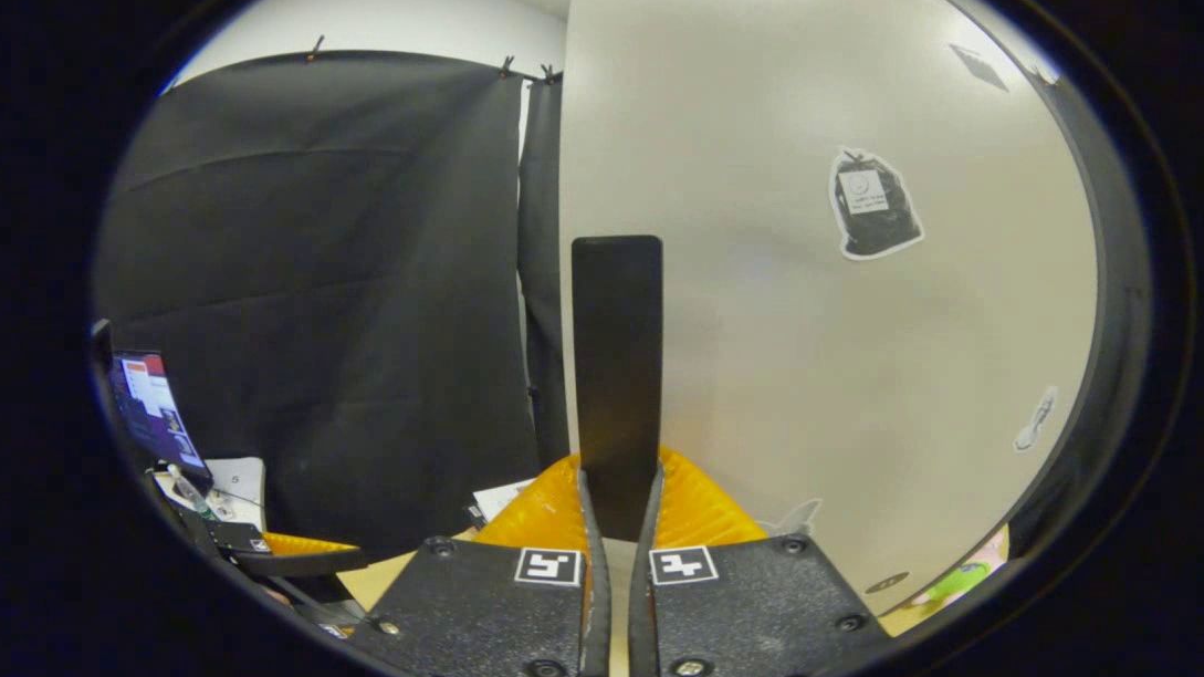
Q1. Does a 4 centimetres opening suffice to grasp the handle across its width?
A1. Yes.

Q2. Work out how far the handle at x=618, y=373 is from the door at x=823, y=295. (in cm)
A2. Approximately 8 centimetres.

